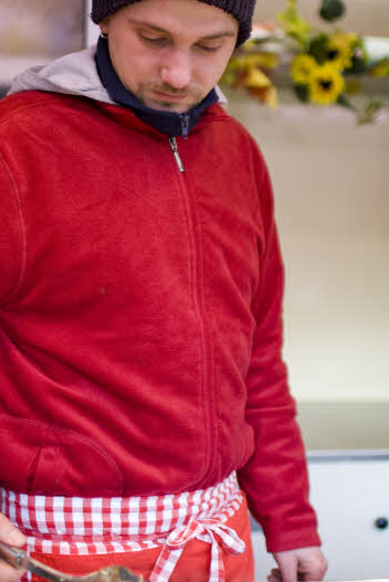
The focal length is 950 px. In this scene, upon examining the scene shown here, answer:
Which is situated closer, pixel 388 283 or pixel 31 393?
pixel 31 393

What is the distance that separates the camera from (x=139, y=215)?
1364mm

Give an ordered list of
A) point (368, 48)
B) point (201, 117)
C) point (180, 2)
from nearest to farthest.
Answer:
point (180, 2) < point (201, 117) < point (368, 48)

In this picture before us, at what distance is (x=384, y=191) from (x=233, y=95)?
633 millimetres

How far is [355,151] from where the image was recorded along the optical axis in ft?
10.7

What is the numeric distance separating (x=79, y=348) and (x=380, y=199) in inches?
86.4

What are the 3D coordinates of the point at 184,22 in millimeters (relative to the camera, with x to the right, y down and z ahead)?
(-14, -364, 1278)

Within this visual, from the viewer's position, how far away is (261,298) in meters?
1.67

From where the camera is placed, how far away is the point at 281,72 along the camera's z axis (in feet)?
9.89

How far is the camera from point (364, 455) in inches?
101

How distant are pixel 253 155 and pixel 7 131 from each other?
1.57 feet

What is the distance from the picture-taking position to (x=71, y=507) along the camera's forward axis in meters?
1.31

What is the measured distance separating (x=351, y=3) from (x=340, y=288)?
970 mm

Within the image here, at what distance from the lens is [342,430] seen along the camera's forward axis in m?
2.81

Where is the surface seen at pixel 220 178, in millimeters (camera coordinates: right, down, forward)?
(41, -179, 1504)

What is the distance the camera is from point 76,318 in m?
1.33

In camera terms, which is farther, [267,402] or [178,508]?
[267,402]

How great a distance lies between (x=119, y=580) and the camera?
101 cm

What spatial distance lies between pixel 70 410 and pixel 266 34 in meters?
1.76

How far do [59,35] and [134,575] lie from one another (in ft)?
5.72

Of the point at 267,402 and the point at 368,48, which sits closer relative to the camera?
the point at 267,402

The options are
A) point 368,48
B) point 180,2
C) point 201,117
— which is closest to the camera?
point 180,2

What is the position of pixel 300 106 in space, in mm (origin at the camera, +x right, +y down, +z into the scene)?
(354, -620, 3193)
